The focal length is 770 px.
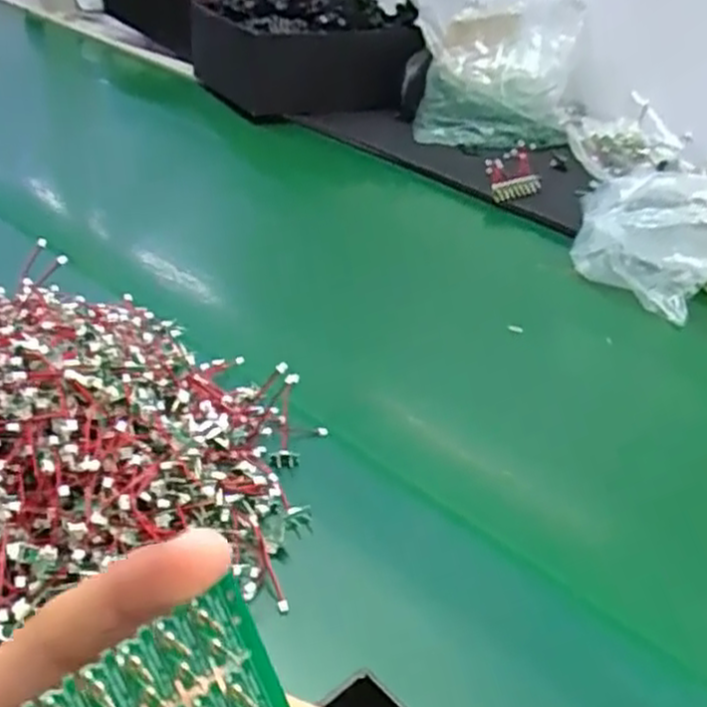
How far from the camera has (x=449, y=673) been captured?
368mm

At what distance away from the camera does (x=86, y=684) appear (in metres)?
0.131

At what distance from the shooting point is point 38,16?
1.207 m

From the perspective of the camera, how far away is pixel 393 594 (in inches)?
14.94

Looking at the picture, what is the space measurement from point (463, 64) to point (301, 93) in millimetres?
257

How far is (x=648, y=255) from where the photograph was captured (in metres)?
0.656

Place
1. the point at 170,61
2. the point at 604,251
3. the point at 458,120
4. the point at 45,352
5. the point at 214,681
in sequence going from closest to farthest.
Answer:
the point at 214,681
the point at 45,352
the point at 604,251
the point at 458,120
the point at 170,61

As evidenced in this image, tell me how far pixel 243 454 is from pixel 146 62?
2.809 ft

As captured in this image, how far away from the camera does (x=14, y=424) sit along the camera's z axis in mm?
349

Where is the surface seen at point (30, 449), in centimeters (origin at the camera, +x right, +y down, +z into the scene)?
(-15.3, 4.6, 35.7)

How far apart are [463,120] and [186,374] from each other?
63.9cm

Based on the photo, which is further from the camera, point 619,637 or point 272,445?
point 272,445

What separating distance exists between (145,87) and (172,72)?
0.079 metres

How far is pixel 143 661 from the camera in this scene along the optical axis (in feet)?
0.448

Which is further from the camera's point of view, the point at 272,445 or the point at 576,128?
the point at 576,128

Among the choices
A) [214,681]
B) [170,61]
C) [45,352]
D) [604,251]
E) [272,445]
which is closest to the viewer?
[214,681]

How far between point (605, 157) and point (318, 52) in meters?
0.369

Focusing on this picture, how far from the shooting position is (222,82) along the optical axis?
3.426 ft

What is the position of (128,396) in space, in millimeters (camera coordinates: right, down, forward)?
(-113, 22, 381)

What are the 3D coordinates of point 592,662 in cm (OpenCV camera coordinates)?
(11.9, 15.4, 37.9)

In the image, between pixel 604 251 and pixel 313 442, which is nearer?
pixel 313 442

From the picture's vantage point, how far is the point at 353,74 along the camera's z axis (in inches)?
42.21

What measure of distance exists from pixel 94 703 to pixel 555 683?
0.300 m
